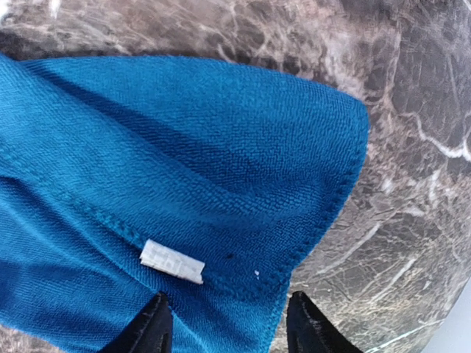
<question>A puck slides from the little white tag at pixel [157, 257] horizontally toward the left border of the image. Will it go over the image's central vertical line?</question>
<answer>no</answer>
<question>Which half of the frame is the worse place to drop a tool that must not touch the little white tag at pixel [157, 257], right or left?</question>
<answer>left</answer>
